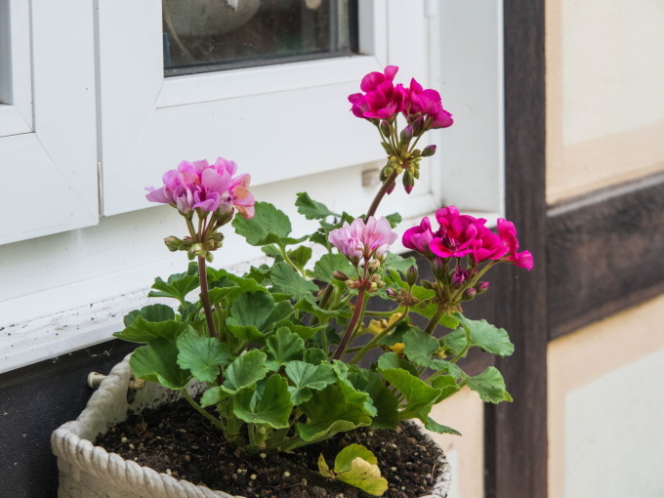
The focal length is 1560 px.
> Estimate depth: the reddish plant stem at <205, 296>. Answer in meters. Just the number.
1.112
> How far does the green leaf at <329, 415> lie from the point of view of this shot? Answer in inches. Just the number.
44.1
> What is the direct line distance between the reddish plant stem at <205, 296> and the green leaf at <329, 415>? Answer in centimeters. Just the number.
12.3
